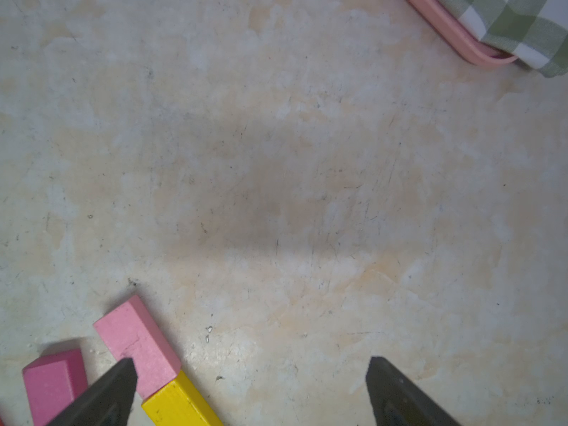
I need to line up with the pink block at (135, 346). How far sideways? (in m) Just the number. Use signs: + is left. 0.080
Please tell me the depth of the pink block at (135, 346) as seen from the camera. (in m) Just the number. 0.158
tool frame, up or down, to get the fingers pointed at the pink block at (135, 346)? down
